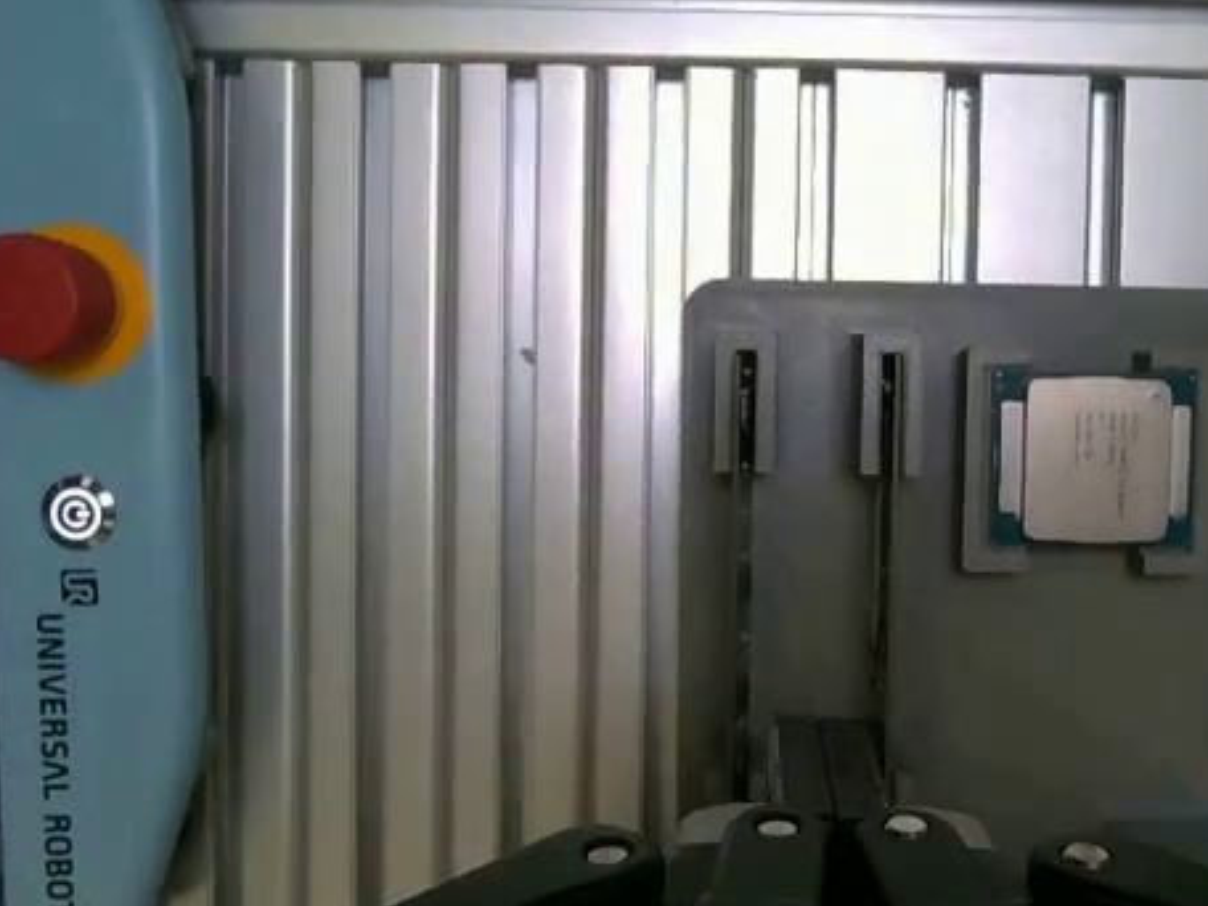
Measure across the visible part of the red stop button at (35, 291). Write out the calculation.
Physical size ≈ 2.8 cm
Edges: (35, 234), (35, 364)
Size in the image = 364 - 234 = 130 px
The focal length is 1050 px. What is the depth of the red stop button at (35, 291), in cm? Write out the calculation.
Depth = focal length · physical size / size in the image = 1050 · 2.8 / 130 = 22.6 cm
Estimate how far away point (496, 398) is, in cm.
28.7
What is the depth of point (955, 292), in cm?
27.7
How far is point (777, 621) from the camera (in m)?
0.279
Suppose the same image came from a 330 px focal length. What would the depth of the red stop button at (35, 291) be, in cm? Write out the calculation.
Depth = focal length · physical size / size in the image = 330 · 2.8 / 130 = 7.1 cm
